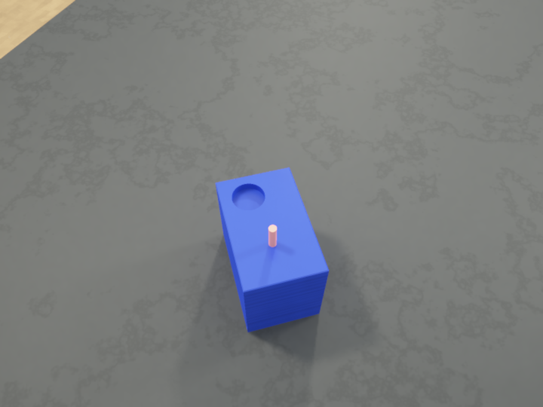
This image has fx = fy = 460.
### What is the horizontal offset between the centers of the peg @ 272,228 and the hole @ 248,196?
1.4 in.

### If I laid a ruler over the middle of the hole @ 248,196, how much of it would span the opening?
0.8 in.

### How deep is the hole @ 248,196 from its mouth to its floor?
0.2 in.

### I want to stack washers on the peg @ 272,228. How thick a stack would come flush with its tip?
0.6 in.

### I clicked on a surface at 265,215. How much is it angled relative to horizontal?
0 deg.

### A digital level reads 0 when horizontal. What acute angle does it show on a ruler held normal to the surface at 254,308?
0 deg.

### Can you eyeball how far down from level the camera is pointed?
55 deg.

